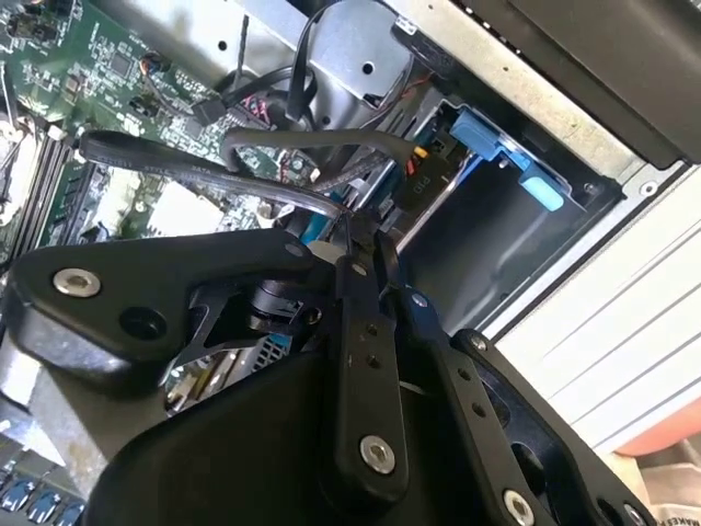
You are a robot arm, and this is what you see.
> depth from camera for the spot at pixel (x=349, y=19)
0.186 m
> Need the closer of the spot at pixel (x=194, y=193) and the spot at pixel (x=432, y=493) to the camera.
The spot at pixel (x=432, y=493)
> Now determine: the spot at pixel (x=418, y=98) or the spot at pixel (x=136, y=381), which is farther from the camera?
The spot at pixel (x=418, y=98)
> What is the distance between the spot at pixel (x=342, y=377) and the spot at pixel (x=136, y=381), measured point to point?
0.033 m
